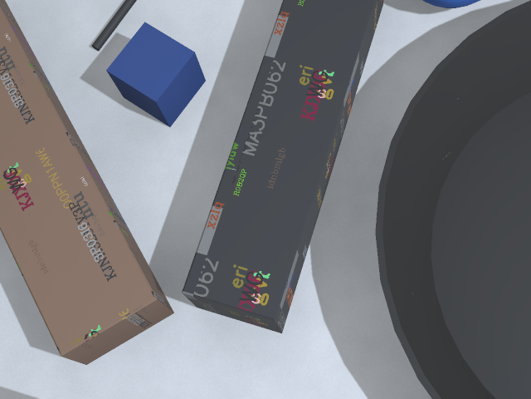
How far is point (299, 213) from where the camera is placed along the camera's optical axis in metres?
0.35

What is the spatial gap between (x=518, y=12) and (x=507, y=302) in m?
0.13

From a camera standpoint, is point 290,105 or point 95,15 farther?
point 95,15

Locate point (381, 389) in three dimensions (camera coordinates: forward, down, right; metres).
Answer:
(0.361, 0.086, 0.052)

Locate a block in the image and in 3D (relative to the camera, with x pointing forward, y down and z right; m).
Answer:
(157,74), at (0.385, -0.060, -0.052)

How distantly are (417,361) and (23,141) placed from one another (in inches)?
8.08

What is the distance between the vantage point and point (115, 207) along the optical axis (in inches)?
15.46

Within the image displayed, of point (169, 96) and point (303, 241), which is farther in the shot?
point (169, 96)

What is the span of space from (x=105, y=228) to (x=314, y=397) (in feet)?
0.40

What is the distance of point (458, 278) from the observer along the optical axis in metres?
0.37

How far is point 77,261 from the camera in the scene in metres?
0.35

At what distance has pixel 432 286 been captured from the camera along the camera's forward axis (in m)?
0.37

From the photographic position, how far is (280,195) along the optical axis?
35.3 cm

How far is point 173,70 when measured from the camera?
1.264 ft

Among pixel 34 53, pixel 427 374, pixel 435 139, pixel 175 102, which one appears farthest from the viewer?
pixel 34 53

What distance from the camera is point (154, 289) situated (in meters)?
0.36

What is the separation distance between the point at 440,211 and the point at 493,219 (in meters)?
0.02

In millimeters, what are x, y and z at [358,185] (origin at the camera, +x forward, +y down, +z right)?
(391, -7, 46)
